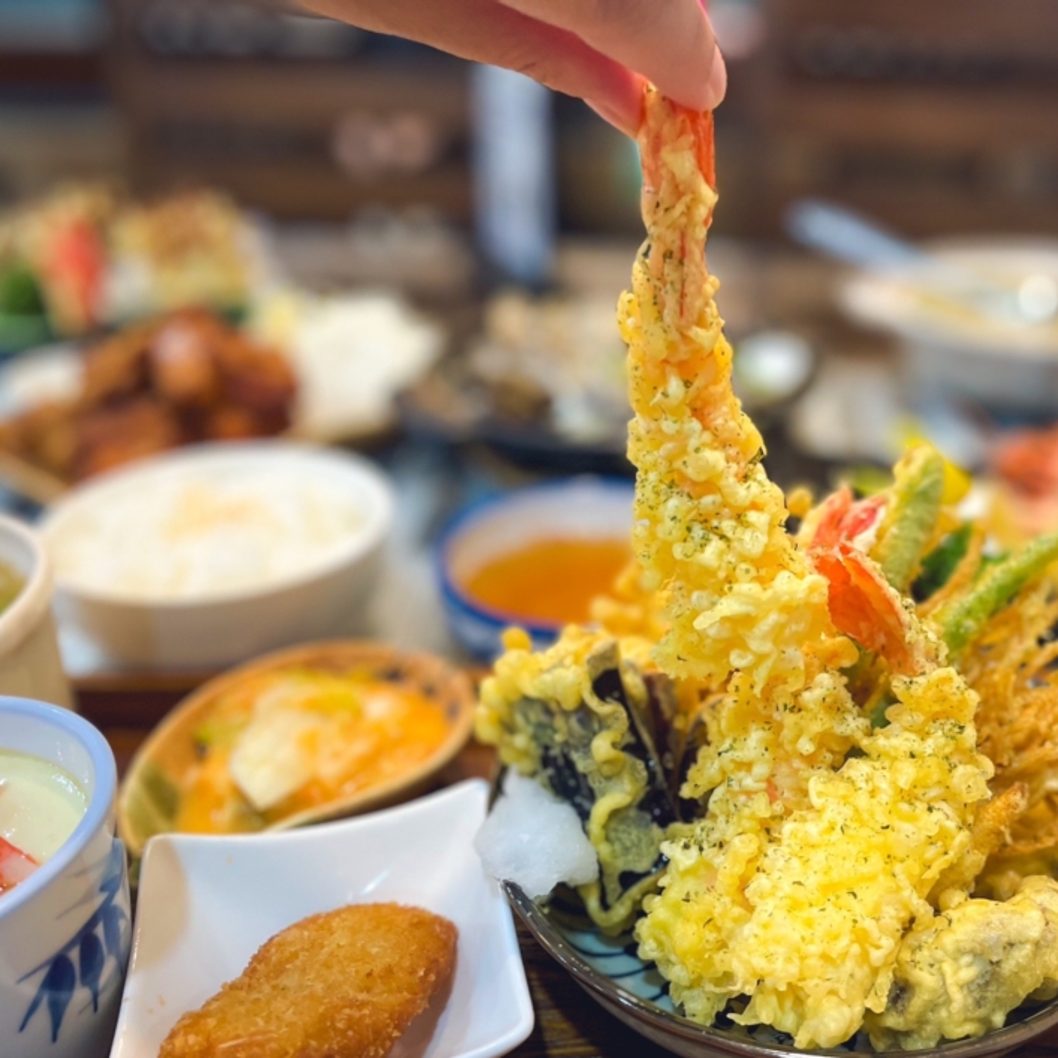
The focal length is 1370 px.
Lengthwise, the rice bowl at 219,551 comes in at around 122 mm.
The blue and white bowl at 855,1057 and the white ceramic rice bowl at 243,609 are 266 mm apart.
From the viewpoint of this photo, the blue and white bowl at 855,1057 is 296 mm away.
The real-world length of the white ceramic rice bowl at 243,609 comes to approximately 115 mm.
